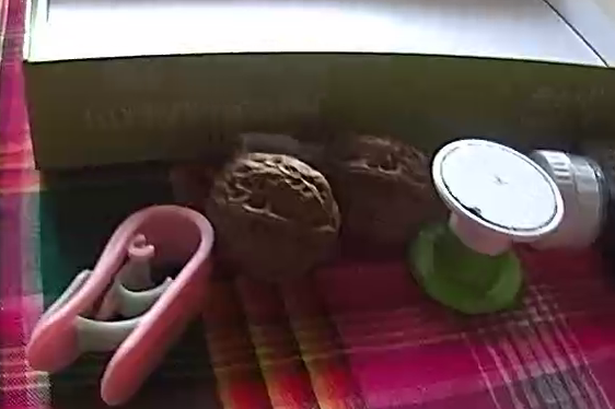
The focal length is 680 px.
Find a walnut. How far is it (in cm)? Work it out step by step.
Position in the image: (273, 209)
Edge pixels: (209, 216), (339, 216)
Apparent size = 339 - 209 = 130 px
Actual size: about 3.0 cm
Depth = focal length * actual size / apparent size = 680 * 3.0 / 130 = 15.7 cm
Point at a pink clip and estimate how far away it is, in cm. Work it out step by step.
Position in the image: (115, 307)
Edge pixels: (91, 270), (176, 338)
Apparent size = sqrt((176 - 91)^2 + (338 - 270)^2) = 109 px
Actual size: about 2.3 cm
Depth = focal length * actual size / apparent size = 680 * 2.3 / 109 = 14.3 cm
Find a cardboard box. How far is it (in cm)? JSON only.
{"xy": [188, 16], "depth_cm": 24.1}
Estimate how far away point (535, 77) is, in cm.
18.2
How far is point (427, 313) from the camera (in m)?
0.162
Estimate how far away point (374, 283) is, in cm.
16.7
